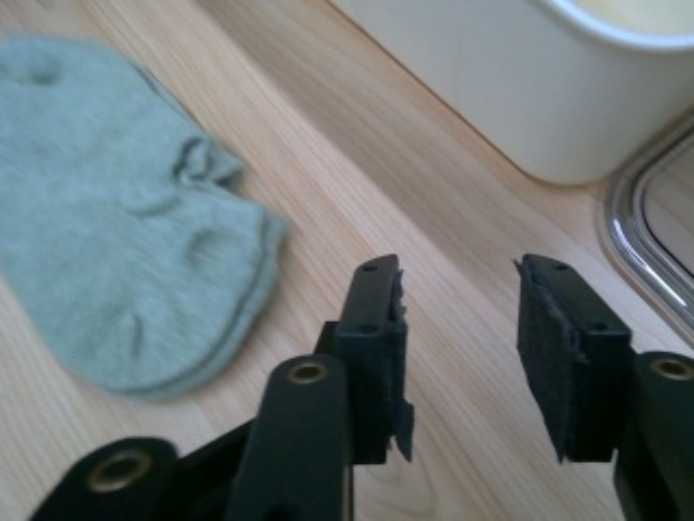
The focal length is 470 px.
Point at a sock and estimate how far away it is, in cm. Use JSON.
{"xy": [135, 252], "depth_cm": 16.1}
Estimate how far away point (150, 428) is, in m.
0.151
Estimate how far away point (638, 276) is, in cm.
16.3
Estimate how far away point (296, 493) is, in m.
0.049
